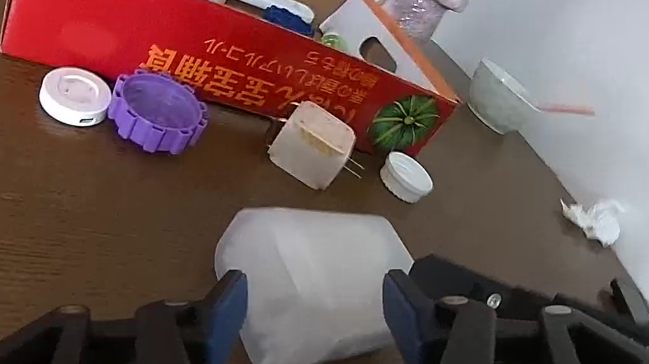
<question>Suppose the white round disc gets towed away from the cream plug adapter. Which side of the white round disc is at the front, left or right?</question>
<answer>left</answer>
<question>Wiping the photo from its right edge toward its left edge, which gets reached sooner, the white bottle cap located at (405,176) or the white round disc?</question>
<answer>the white bottle cap</answer>
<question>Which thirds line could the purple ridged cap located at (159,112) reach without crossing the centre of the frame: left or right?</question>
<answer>left</answer>
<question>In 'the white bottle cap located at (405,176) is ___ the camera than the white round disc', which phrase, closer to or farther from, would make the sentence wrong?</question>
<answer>closer to</answer>
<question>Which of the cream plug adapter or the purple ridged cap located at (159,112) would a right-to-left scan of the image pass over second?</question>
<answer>the purple ridged cap</answer>
